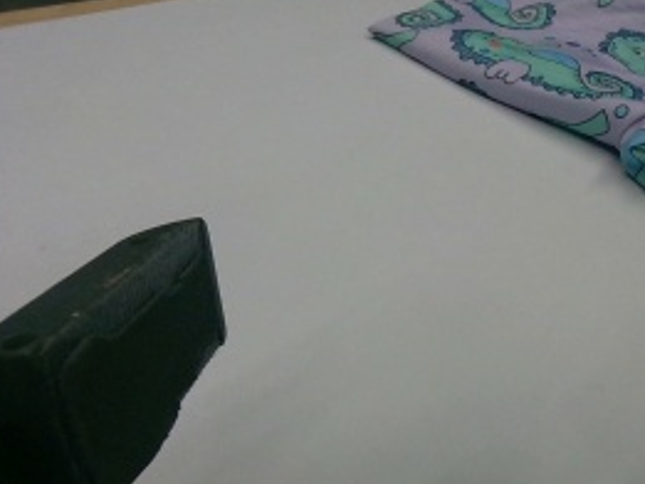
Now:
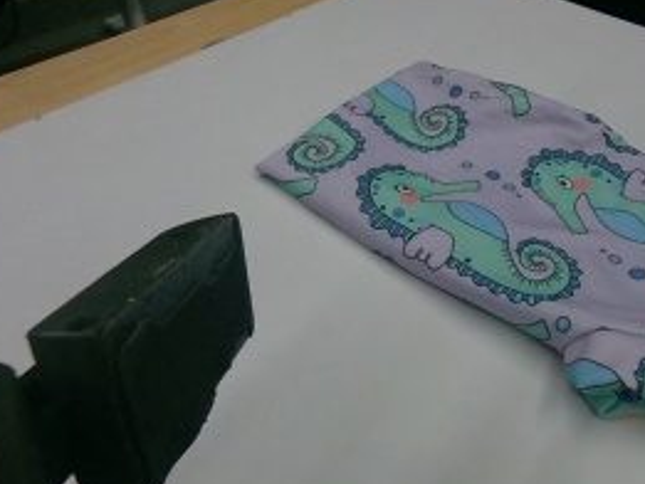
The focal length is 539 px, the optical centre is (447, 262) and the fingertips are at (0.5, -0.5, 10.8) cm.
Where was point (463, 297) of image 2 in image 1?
[535, 112]
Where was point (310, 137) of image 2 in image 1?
[416, 11]
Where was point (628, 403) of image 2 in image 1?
out of view
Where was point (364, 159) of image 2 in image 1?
[460, 24]
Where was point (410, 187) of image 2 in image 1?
[498, 41]
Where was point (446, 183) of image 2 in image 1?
[529, 45]
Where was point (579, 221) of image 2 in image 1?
out of view
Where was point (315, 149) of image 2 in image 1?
[419, 17]
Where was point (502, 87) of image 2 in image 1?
out of view
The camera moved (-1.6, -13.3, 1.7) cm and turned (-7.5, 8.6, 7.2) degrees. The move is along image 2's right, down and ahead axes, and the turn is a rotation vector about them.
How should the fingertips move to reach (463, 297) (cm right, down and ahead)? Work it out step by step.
In image 1: (535, 112)
Lens distortion: small
With the camera's turn undone = (535, 112) rotated by (7.5, -8.6, -7.2) degrees = (431, 30)
Shift in y = 30 − 297 = -267 px
Pixels from centre = 30 − 262 = -232 px
Depth = (focal length × move down − pixels from centre × move ahead) ÷ shift = (539 × (-13.3) − (-232) × 1.7) ÷ (-267) = (-7168.7 − (-394.4)) ÷ (-267) = -6774.3 ÷ (-267) = 25.4 cm
Right of the camera = (x − centre x) × depth ÷ focal length = (463 − 447) × 25.4 ÷ 539 = 0.8 cm
Down from the camera = (y − centre y) × depth ÷ focal length = (297 − 262) × 25.4 ÷ 539 = 1.6 cm
From the fingertips = (right, down, depth) − fingertips = (0.8, 1.6, 25.4) − (0.5, -0.5, 10.8) = (0.3, 2.1, 14.6) cm
Is that point where the fingertips would close? no
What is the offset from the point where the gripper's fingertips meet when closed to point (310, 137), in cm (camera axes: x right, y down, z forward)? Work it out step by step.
In image 1: (416, 11)
Lens distortion: small
With the camera's turn undone = (416, 11) rotated by (7.5, -8.6, -7.2) degrees = (289, -77)
Shift in y = -77 − 137 = -214 px
Pixels from centre = -77 − 262 = -339 px
Depth = (focal length × move down − pixels from centre × move ahead) ÷ shift = (539 × (-13.3) − (-339) × 1.7) ÷ (-214) = (-7168.7 − (-576.3)) ÷ (-214) = -6592.4 ÷ (-214) = 30.8 cm
Right of the camera = (x − centre x) × depth ÷ focal length = (310 − 447) × 30.8 ÷ 539 = -7.8 cm
Down from the camera = (y − centre y) × depth ÷ focal length = (137 − 262) × 30.8 ÷ 539 = -7.1 cm
From the fingertips = (right, down, depth) − fingertips = (-7.8, -7.1, 30.8) − (0.5, -0.5, 10.8) = (-8.3, -6.6, 20.0) cm
Is that point where the fingertips would close? no
